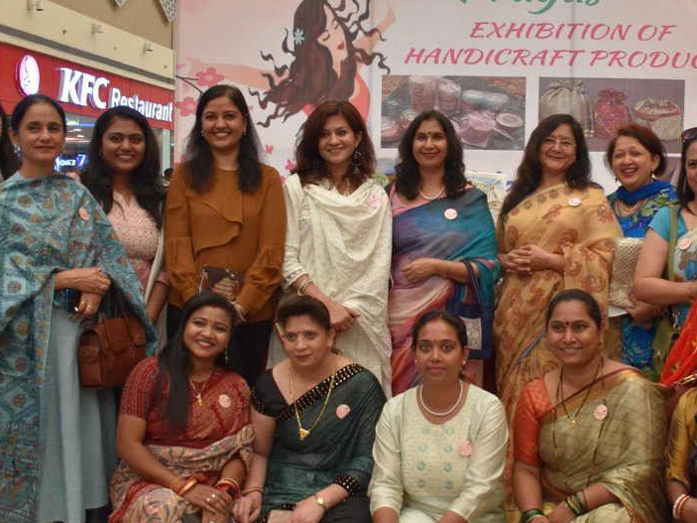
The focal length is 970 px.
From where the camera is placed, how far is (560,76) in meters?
4.34

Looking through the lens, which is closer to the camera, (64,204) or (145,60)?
(64,204)

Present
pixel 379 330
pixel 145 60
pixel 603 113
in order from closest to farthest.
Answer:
pixel 379 330 < pixel 603 113 < pixel 145 60

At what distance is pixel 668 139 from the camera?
4.33 meters

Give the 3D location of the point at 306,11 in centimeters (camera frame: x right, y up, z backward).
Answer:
(-18, 112, -442)

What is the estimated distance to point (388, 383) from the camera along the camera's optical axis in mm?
3346

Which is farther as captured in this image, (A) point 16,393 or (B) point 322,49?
(B) point 322,49

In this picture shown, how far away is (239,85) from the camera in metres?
4.48

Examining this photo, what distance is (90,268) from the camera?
3064 mm

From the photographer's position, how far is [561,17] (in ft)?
14.2

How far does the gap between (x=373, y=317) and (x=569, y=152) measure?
885mm

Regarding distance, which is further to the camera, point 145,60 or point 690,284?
point 145,60

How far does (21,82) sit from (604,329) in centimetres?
715

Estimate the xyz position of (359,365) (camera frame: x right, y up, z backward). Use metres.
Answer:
(0.04, -0.33, -3.09)

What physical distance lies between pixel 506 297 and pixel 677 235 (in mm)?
611

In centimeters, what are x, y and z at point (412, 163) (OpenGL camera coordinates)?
(23, 35, -343)

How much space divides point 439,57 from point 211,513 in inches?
94.1

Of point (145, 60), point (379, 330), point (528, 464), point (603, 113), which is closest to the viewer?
point (528, 464)

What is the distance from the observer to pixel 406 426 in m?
2.82

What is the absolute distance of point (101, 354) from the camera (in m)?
3.03

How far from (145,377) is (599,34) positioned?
101 inches

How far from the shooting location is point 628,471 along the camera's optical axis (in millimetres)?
2637

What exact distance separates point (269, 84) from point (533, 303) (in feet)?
5.93
